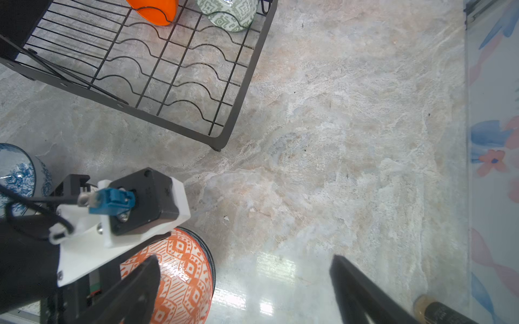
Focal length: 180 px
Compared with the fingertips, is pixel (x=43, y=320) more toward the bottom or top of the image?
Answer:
bottom
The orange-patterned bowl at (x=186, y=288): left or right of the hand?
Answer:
left
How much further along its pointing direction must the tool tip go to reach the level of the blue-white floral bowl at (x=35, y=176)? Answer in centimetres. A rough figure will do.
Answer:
15
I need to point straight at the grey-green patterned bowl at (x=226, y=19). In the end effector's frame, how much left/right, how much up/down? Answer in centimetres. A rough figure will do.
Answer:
left: 3 / up: 16
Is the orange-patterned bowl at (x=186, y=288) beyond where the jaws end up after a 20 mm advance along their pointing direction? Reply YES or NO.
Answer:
YES
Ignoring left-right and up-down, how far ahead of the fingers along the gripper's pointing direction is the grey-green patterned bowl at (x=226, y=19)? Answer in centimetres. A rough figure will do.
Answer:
34
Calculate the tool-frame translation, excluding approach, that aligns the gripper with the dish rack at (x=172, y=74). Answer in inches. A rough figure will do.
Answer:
left: 5 / up: 3
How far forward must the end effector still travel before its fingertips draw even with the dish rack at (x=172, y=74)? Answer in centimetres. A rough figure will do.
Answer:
30
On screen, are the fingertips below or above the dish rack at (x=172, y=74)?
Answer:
below
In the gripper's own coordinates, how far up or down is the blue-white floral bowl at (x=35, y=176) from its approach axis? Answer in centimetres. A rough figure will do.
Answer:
down: 4
